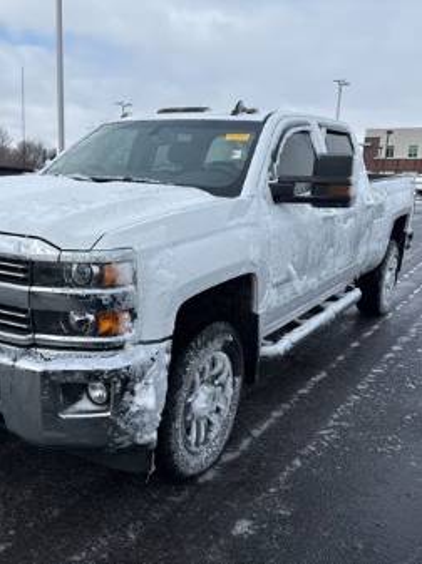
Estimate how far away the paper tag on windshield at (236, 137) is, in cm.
382.9
